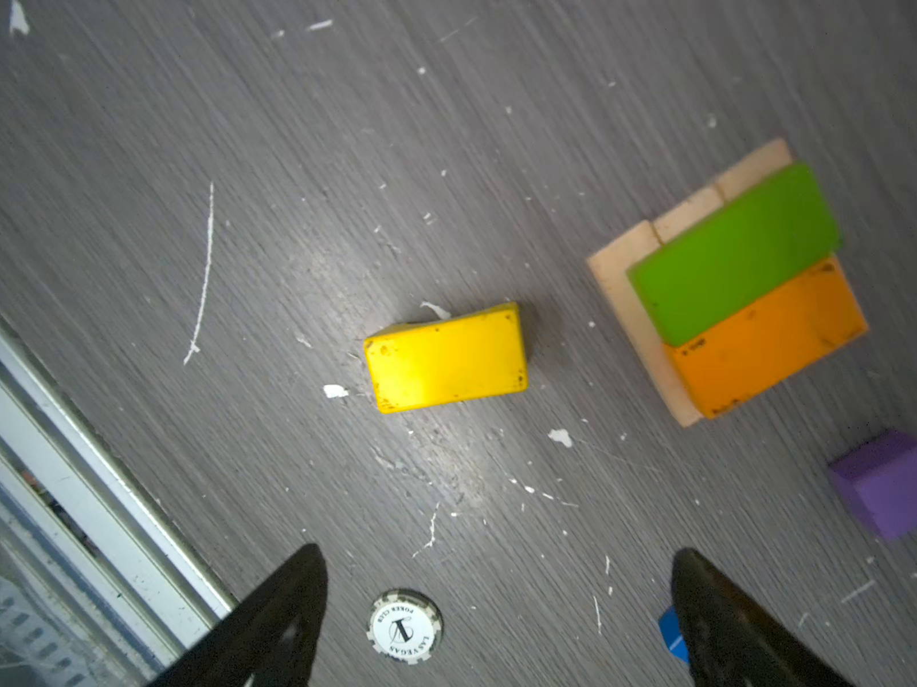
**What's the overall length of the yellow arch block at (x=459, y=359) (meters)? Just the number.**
0.058

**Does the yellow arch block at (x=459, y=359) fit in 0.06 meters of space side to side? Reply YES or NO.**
YES

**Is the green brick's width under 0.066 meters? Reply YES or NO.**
YES

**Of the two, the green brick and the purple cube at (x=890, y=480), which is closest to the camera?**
green brick

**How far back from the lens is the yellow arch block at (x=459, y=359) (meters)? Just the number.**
0.142

